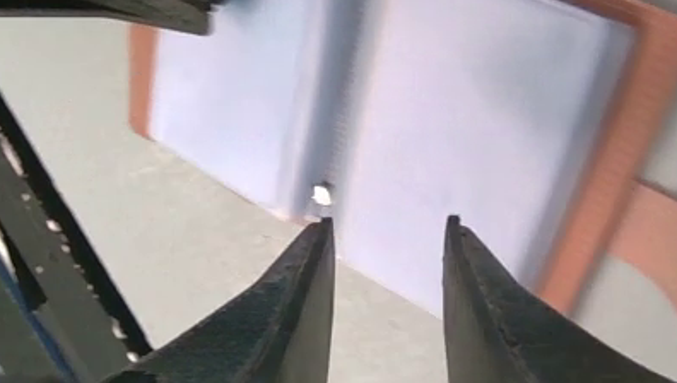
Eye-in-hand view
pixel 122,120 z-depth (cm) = 27.3
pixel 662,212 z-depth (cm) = 17.0
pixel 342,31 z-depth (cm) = 19.5
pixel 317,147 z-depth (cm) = 21.5
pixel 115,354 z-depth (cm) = 34.2
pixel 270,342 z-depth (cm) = 8.8
